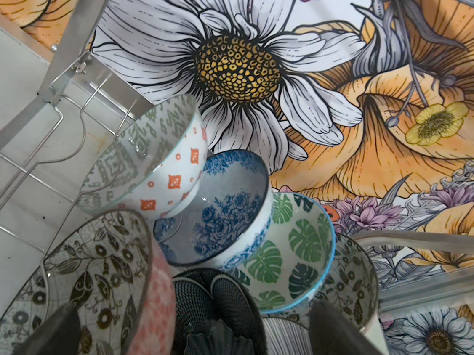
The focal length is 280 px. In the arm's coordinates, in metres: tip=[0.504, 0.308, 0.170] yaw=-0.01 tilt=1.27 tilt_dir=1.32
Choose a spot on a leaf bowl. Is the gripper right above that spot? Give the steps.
Leaf bowl: pixel (283, 274)
Where the gripper would land: (153, 333)
Error right in the picture ≈ 0.188 m
Error up in the picture ≈ 0.083 m
Picture right, in the arm's axes = (cos(yaw), sin(yaw)) = (cos(-0.01), sin(-0.01)) = (1.000, -0.010)
Picture up, in the arm's axes = (-sin(yaw), cos(yaw)) = (0.010, 1.000)
Move = error right × picture right + error up × picture up = 0.188 × (1.000, -0.010) + 0.083 × (0.010, 1.000) = (0.189, 0.081) m
Target = tip + move = (0.504, 0.308) + (0.189, 0.081) = (0.693, 0.389) m
Length of the move = √(0.189² + 0.081²) = 0.206 m
Lined up (within 0.02 m)? 0.206 ≥ 0.02, so no
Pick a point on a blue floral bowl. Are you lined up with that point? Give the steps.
Blue floral bowl: pixel (213, 235)
Where the gripper would land: (153, 333)
Error right in the picture ≈ 0.108 m
Error up in the picture ≈ 0.105 m
Picture right, in the arm's axes = (cos(yaw), sin(yaw)) = (cos(-0.01), sin(-0.01)) = (1.000, -0.010)
Picture up, in the arm's axes = (-sin(yaw), cos(yaw)) = (0.010, 1.000)
Move = error right × picture right + error up × picture up = 0.108 × (1.000, -0.010) + 0.105 × (0.010, 1.000) = (0.109, 0.104) m
Target = tip + move = (0.504, 0.308) + (0.109, 0.104) = (0.613, 0.412) m
Length of the move = √(0.109² + 0.104²) = 0.151 m
Lined up (within 0.02 m)? 0.151 ≥ 0.02, so no
